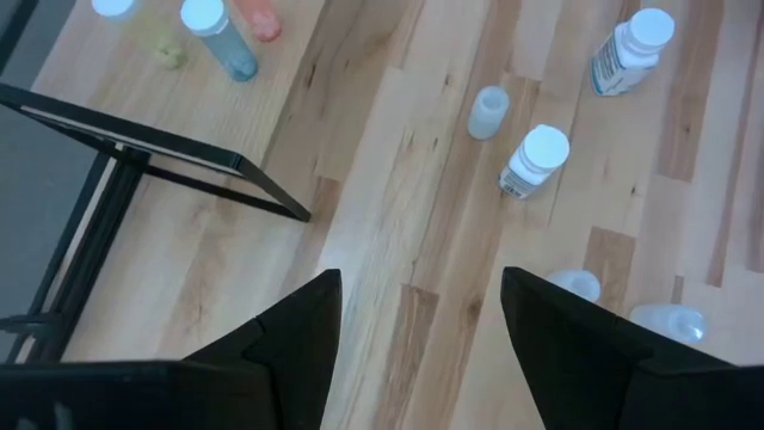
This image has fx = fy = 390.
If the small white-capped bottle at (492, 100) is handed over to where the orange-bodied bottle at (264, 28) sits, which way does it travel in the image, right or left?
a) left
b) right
a) left
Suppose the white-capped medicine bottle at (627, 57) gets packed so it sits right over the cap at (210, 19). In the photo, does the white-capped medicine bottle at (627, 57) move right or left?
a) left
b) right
a) left
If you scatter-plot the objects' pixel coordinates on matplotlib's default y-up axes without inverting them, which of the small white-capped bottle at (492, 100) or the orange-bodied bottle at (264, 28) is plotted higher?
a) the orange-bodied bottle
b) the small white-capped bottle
b) the small white-capped bottle
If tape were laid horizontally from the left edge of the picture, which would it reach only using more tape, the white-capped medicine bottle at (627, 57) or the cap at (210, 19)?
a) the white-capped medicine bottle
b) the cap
a) the white-capped medicine bottle
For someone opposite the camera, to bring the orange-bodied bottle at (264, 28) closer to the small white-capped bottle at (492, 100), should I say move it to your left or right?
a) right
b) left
b) left
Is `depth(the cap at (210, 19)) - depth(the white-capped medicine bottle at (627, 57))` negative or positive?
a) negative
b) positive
a) negative
